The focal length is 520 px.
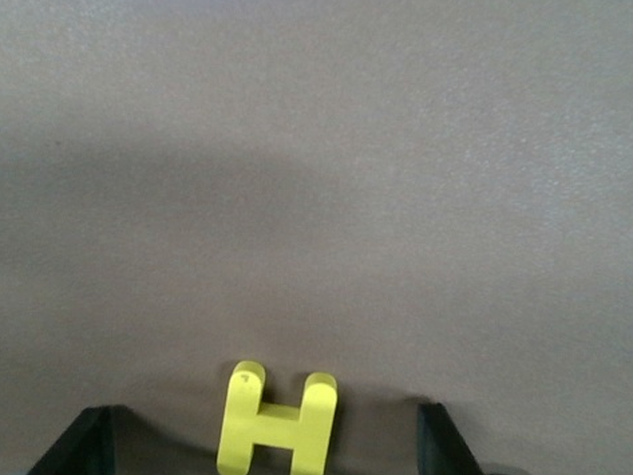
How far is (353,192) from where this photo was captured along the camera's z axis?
14.0cm

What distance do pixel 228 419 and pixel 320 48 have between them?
101mm

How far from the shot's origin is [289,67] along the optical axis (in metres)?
0.135

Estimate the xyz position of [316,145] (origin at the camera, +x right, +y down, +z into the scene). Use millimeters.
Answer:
(0, -25, 138)

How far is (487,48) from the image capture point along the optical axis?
0.136m

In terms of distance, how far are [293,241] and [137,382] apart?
0.059 meters

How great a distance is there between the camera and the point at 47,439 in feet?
0.480

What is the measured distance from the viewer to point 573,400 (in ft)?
0.489

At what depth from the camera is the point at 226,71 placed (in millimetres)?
134

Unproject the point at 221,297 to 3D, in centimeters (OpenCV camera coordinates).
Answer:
(-2.6, 1.6, 14.2)

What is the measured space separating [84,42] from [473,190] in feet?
0.362

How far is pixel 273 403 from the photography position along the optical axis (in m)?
0.146

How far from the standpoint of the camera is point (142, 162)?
0.137 m

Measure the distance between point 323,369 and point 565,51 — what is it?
10.7 centimetres

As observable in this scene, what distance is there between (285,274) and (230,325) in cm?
2.1

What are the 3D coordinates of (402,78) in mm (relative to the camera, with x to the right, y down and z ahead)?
(22, -42, 136)

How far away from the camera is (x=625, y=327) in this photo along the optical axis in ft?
0.481
